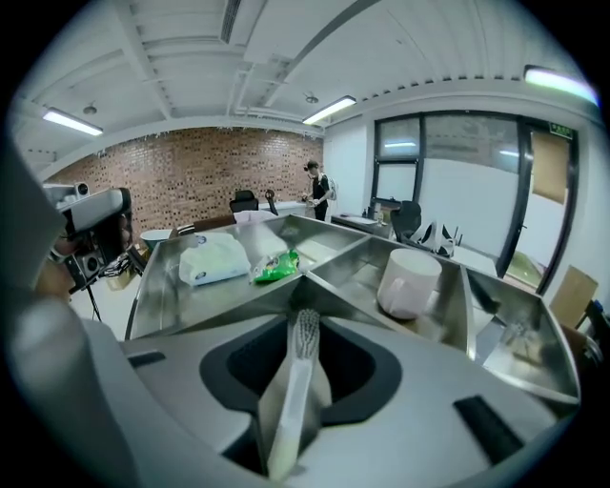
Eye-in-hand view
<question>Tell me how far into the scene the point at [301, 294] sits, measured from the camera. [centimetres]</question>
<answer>21.1 cm.</answer>
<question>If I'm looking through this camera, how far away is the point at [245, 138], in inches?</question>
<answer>108.5 in.</answer>
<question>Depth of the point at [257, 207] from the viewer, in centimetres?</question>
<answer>277.5 cm.</answer>
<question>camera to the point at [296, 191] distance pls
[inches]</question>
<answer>153.9 in.</answer>
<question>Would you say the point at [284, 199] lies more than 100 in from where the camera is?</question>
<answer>Yes.</answer>
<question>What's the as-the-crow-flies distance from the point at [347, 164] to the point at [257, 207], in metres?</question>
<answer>2.185 m.</answer>
